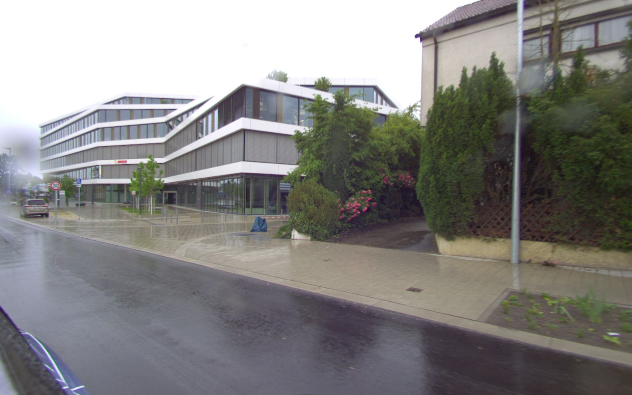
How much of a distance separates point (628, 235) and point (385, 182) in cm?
839

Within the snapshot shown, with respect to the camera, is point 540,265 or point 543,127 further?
point 540,265

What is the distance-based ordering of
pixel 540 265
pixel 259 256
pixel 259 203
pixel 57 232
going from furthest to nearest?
pixel 259 203 > pixel 259 256 > pixel 57 232 > pixel 540 265

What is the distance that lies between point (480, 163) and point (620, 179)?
2.26m

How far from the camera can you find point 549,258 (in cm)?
677

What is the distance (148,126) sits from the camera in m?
71.5

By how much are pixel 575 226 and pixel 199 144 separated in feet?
145

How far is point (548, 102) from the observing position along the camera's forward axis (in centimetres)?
619

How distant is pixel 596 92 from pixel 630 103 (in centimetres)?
54

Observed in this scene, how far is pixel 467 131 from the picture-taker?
704cm

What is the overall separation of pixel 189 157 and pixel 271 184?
531 inches

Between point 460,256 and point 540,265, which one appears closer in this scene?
point 540,265

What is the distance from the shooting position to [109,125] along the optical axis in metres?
75.2

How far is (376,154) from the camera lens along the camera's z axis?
47.0ft

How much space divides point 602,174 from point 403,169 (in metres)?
10.6

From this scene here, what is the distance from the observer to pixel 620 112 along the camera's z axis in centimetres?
586

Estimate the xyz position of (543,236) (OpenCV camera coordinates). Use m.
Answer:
(4.88, 0.82, 6.89)

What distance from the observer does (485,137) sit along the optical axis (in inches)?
267

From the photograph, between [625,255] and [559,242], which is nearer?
[625,255]

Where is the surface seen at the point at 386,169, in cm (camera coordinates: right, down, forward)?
(321, -113, 1401)

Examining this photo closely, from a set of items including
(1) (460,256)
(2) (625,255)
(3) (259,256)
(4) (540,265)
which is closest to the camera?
(2) (625,255)

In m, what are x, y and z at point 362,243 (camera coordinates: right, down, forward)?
(1.61, 1.42, 10.20)

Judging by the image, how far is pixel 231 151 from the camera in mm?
35468
